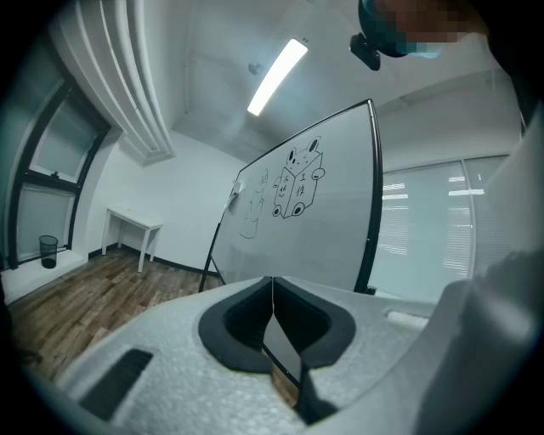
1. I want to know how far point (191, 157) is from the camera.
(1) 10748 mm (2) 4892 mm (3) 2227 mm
3
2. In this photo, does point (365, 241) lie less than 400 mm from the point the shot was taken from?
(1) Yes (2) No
1
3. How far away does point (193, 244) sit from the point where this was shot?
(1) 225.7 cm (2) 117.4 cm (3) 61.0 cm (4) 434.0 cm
1
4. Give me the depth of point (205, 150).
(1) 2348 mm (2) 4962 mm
1
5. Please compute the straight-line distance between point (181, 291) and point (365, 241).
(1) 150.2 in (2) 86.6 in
2
